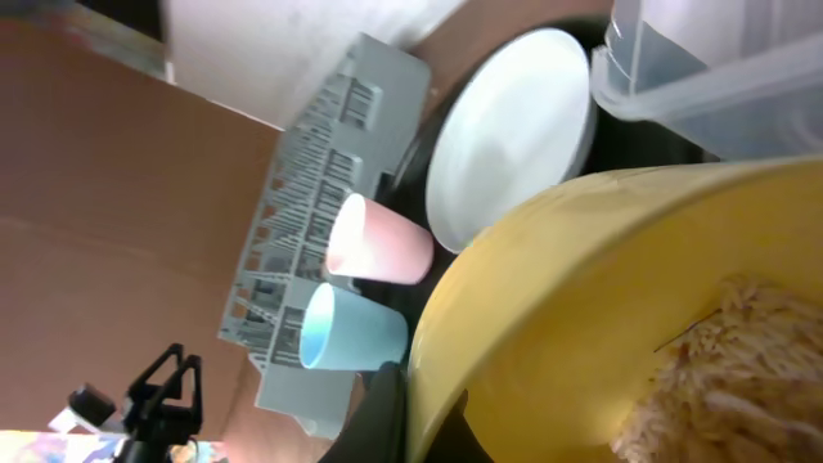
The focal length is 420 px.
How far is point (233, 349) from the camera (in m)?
1.054
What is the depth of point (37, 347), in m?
0.874
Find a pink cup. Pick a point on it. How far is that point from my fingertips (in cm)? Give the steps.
Where the fingertips would meet: at (406, 384), depth ≈ 9.5 cm
Pink cup: at (381, 246), depth ≈ 36.8 cm
Ahead = object depth − fingertip depth = 36.8 − 9.5 = 27.3 cm
Right of the fingertips ≈ -2.3 cm
Down from the fingertips ≈ -2.1 cm
Total distance = √(ahead² + right² + down²) = √(27.3² + (-2.3)² + (-2.1)²) = 27.5 cm
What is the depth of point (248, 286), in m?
0.878
